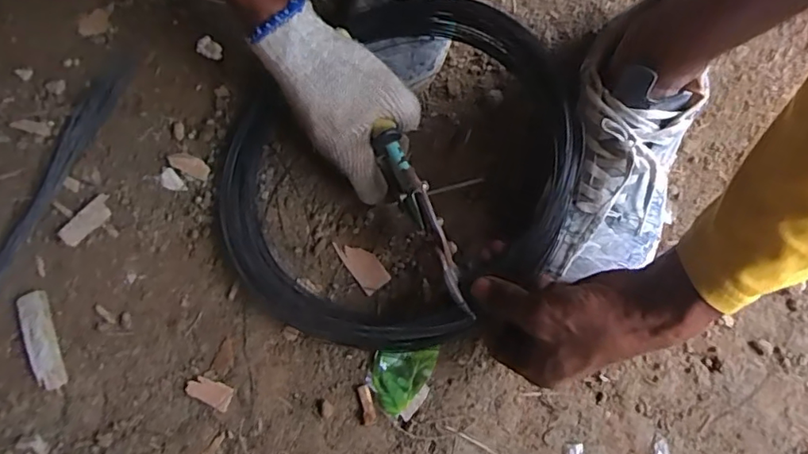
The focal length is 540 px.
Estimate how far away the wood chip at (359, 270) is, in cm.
48.8
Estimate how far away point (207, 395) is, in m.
0.455
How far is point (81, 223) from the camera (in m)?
0.496
